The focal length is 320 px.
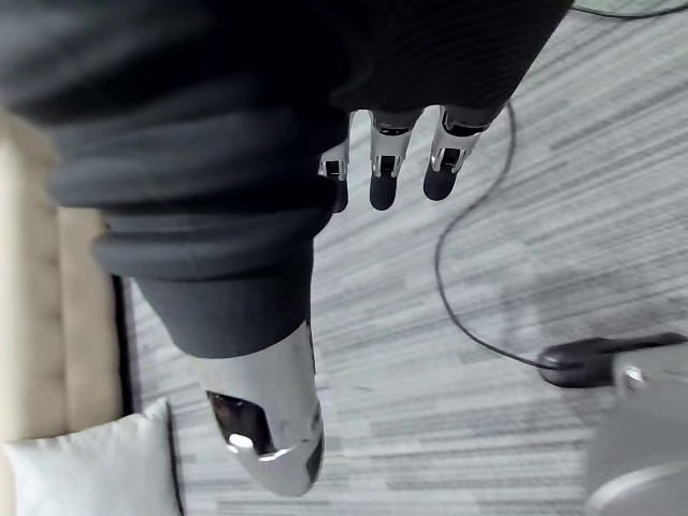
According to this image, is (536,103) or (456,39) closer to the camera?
(456,39)

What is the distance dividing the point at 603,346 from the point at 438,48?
58.1 centimetres

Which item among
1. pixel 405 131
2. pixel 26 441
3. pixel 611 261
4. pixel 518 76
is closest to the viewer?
pixel 518 76

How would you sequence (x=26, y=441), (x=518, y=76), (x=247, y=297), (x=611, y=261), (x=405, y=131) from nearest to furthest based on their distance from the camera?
(x=247, y=297)
(x=518, y=76)
(x=405, y=131)
(x=611, y=261)
(x=26, y=441)

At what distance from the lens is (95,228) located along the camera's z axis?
1.263 meters

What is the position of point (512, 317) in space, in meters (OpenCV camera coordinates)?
(0.303, 0.081, 0.557)

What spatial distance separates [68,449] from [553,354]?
1238mm

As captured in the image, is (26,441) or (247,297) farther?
(26,441)

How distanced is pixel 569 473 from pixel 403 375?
0.292m

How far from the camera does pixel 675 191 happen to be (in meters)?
0.458

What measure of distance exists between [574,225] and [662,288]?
14.4cm

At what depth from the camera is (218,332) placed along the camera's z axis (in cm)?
6.2

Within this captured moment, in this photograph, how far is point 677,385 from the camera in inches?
10.62

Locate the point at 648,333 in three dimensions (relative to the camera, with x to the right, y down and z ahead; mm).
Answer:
(444, 90, 455)

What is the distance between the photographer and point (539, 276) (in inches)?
21.31

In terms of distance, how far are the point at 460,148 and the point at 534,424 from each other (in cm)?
55.9

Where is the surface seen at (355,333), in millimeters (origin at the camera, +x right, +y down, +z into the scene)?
(44, 143, 732)

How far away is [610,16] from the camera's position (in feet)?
1.716

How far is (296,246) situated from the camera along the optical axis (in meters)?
0.060

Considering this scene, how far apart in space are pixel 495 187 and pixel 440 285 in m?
0.206

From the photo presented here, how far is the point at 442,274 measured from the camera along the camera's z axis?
0.632 m

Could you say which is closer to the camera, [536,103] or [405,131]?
[405,131]

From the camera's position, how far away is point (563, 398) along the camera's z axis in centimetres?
51.0
